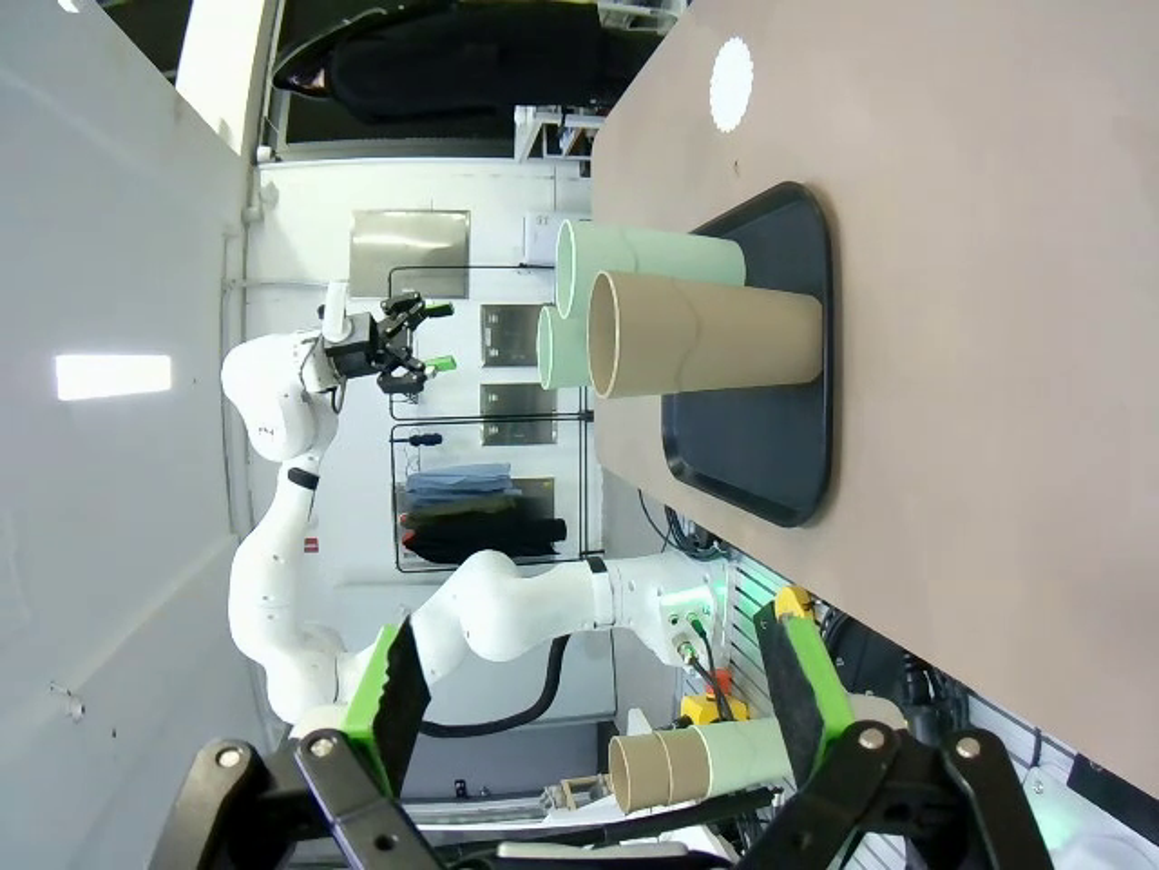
The real width of the brown cup is roughly seven centimetres.
The estimate for the length of the brown cup is seventeen centimetres.
The brown cup sits forty-one centimetres from the camera.
